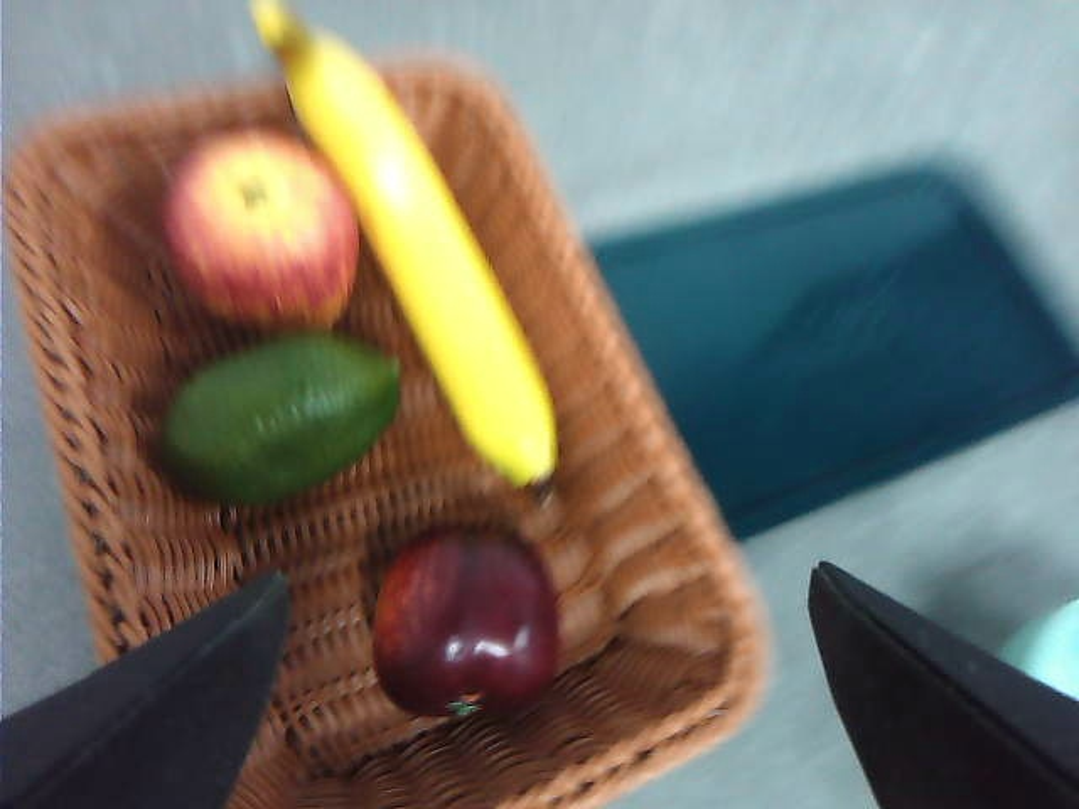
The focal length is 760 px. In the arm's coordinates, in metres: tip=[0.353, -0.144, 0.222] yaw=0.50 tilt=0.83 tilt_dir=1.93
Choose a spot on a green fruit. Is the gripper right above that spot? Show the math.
Green fruit: pixel (279, 418)
Going straight down, the gripper lands at: (489, 685)
Offset right in the image ≈ -0.075 m
Offset up in the image ≈ 0.083 m
Image right, in the arm's axes = (cos(yaw), sin(yaw)) = (cos(0.50), sin(0.50)) = (0.878, 0.479)
Image up, in the arm's axes = (-sin(yaw), cos(yaw)) = (-0.479, 0.878)
Move = offset right × image right + offset up × image up = -0.075 × (0.878, 0.479) + 0.083 × (-0.479, 0.878) = (-0.106, 0.037) m
New position = tip + move = (0.353, -0.144) + (-0.106, 0.037) = (0.247, -0.107) m
Length of the move = √((-0.106)² + 0.037²) = 0.112 m
Lined up (within 0.02 m)? 0.112 ≥ 0.02, so no
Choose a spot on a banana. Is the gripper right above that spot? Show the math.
Banana: pixel (424, 255)
Going straight down, the gripper lands at: (489, 685)
Offset right in the image ≈ -0.032 m
Offset up in the image ≈ 0.160 m
Image right, in the arm's axes = (cos(yaw), sin(yaw)) = (cos(0.50), sin(0.50)) = (0.878, 0.479)
Image up, in the arm's axes = (-sin(yaw), cos(yaw)) = (-0.479, 0.878)
Move = offset right × image right + offset up × image up = -0.032 × (0.878, 0.479) + 0.160 × (-0.479, 0.878) = (-0.105, 0.125) m
New position = tip + move = (0.353, -0.144) + (-0.105, 0.125) = (0.248, -0.019) m
Length of the move = √((-0.105)² + 0.125²) = 0.163 m
Lined up (within 0.02 m)? 0.163 ≥ 0.02, so no
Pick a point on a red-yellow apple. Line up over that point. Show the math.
Red-yellow apple: pixel (263, 228)
Going straight down, the gripper lands at: (489, 685)
Offset right in the image ≈ -0.087 m
Offset up in the image ≈ 0.149 m
Image right, in the arm's axes = (cos(yaw), sin(yaw)) = (cos(0.50), sin(0.50)) = (0.878, 0.479)
Image up, in the arm's axes = (-sin(yaw), cos(yaw)) = (-0.479, 0.878)
Move = offset right × image right + offset up × image up = -0.087 × (0.878, 0.479) + 0.149 × (-0.479, 0.878) = (-0.148, 0.089) m
New position = tip + move = (0.353, -0.144) + (-0.148, 0.089) = (0.205, -0.055) m
Length of the move = √((-0.148)² + 0.089²) = 0.173 m
Lined up before moving (within 0.02 m)? 0.173 ≥ 0.02, so no
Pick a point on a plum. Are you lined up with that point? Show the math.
Plum: pixel (467, 619)
Going straight down, the gripper lands at: (489, 685)
Offset right in the image ≈ -0.008 m
Offset up in the image ≈ 0.018 m
Image right, in the arm's axes = (cos(yaw), sin(yaw)) = (cos(0.50), sin(0.50)) = (0.878, 0.479)
Image up, in the arm's axes = (-sin(yaw), cos(yaw)) = (-0.479, 0.878)
Move = offset right × image right + offset up × image up = -0.008 × (0.878, 0.479) + 0.018 × (-0.479, 0.878) = (-0.016, 0.012) m
New position = tip + move = (0.353, -0.144) + (-0.016, 0.012) = (0.337, -0.132) m
Length of the move = √((-0.016)² + 0.012²) = 0.02000 m
Lined up (within 0.02 m)? 0.02000 ≥ 0.02, so no
